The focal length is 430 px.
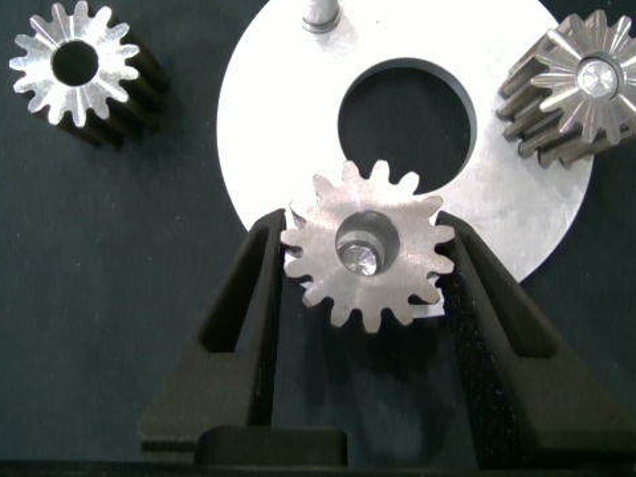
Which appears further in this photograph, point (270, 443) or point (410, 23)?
point (410, 23)

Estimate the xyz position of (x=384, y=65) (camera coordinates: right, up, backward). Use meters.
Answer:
(0.025, 0.064, -0.159)

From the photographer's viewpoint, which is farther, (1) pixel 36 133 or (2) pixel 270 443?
(1) pixel 36 133

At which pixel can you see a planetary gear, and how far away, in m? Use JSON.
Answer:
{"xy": [396, 286], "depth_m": 0.102}

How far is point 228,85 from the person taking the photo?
0.156 metres

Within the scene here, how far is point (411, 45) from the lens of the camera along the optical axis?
0.511ft

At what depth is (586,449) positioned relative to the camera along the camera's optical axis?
0.062 metres

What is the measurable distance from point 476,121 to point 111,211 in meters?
0.138

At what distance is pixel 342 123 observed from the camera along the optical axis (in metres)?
0.161

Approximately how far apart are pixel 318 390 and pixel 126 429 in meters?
0.070

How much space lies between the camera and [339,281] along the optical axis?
0.102 metres

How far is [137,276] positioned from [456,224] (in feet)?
0.372

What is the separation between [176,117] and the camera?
0.161 m

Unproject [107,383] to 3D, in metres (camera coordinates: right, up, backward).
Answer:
(-0.076, -0.052, -0.155)

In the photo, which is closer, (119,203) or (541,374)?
(541,374)

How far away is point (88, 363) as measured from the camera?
15.6cm

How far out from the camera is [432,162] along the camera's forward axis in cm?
16.1

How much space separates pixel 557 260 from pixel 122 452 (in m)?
0.175
